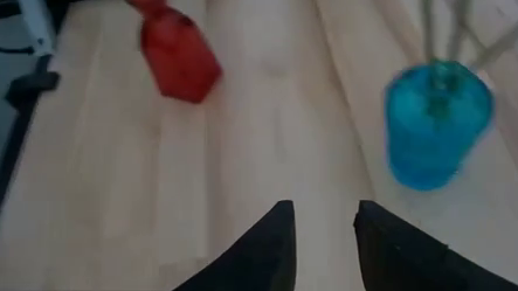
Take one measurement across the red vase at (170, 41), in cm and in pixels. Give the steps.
Physical size: about 5.7 cm
Opposite edges: (144, 55), (198, 28)
Size in the image = sqrt((198 - 144)^2 + (55 - 28)^2) = 60 px
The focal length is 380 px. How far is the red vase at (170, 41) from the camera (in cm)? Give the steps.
Distance = focal length * physical size / size in the image = 380 * 5.7 / 60 = 36.1 cm
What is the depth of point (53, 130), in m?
0.390
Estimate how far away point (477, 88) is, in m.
0.240
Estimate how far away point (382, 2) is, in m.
0.430
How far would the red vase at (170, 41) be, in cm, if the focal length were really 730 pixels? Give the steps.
Distance = focal length * physical size / size in the image = 730 * 5.7 / 60 = 69.3 cm
